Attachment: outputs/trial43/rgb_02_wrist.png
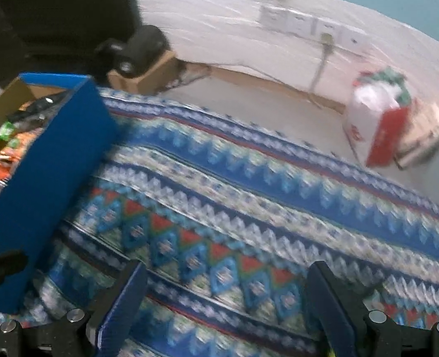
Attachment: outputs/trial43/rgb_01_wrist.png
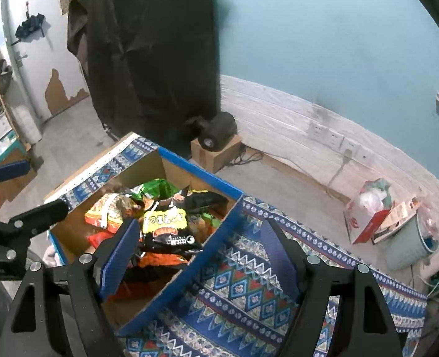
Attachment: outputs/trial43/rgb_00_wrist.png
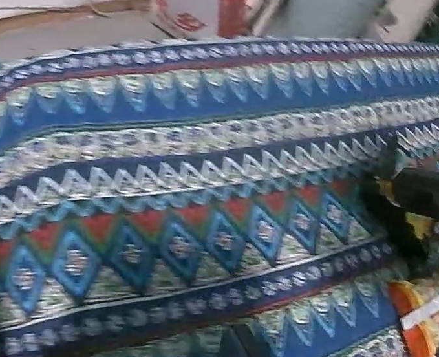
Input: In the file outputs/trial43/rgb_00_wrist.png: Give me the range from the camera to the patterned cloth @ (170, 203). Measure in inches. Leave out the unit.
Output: 10.9
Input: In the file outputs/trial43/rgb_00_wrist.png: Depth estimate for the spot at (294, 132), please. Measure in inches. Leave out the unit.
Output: 13.8
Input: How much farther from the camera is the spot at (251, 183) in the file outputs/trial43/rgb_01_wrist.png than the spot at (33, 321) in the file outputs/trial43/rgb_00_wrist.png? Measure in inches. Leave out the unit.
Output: 29.2
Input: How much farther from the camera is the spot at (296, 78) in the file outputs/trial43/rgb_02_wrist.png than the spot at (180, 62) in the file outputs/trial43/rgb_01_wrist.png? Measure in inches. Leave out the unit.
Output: 7.1
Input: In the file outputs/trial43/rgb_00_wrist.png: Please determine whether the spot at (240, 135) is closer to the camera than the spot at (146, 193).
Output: no
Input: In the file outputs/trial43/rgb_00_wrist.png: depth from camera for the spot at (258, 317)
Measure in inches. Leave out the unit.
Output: 10.2
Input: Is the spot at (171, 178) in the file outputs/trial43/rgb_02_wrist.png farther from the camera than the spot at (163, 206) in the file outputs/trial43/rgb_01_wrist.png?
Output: yes
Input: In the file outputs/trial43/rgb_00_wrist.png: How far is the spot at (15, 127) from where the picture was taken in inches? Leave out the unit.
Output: 10.3
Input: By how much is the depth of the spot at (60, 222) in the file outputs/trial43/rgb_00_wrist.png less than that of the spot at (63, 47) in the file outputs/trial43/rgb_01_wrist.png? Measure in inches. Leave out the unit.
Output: 39.2
